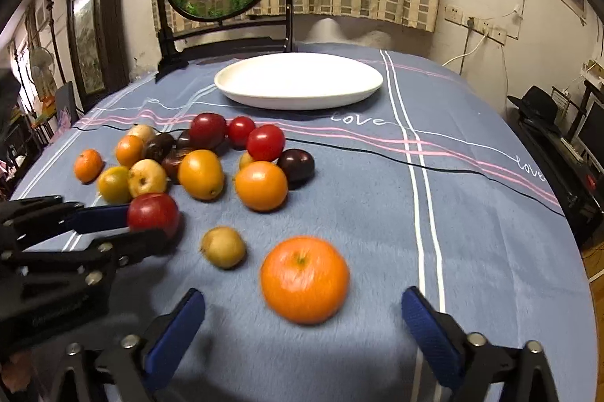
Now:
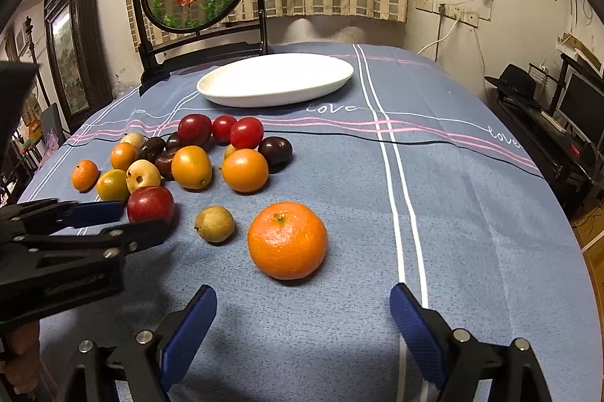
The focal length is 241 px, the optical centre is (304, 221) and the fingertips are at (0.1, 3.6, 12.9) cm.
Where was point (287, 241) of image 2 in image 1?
[308, 288]
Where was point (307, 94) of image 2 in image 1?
[332, 101]
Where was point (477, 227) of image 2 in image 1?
[500, 272]
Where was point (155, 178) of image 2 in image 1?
[161, 181]
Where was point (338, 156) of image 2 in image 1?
[363, 177]
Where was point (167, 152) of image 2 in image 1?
[176, 152]
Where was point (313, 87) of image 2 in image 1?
[340, 94]
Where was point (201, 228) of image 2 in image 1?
[207, 251]
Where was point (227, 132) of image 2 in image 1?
[243, 137]
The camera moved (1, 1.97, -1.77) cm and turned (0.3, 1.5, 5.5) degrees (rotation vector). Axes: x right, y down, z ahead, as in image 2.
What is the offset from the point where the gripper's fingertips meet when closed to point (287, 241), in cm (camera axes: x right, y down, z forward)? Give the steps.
Match in image 1: (308, 288)
Lens distortion: small
With the camera's turn undone = (308, 288) rotated by (-0.3, -1.5, -5.5) degrees = (308, 289)
Disparity in y = 289 - 241 = 48 px
Pixels from centre = 289 - 221 = 68 px
Depth = (focal length * move down - pixels from centre * move ahead) / disparity = (241 * 1.97 - 68 * (-1.77)) / 48 = (474.77 - (-120.36)) / 48 = 595.13 / 48 = 12.4 cm
Right of the camera = (x - centre x) * depth / focal length = (287 - 304) * 12.4 / 241 = -0.9 cm
Down from the camera = (y - centre y) * depth / focal length = (241 - 221) * 12.4 / 241 = 1.0 cm
Offset = (right, down, depth) - fingertips = (-0.9, 1.0, 12.4) - (0.1, 3.6, 12.9) = (-1.0, -2.6, -0.5) cm
Between the fingers? no
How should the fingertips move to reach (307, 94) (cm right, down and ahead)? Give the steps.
Match in image 1: (332, 101)
Lens distortion: too large to triangulate
Depth: about 27.0 cm
Right of the camera: about 0.3 cm
Down from the camera: about -15.8 cm
Offset = (right, down, depth) - fingertips = (0.3, -15.8, 27.0) - (0.1, 3.6, 12.9) = (0.2, -19.4, 14.1) cm
Between the fingers? no
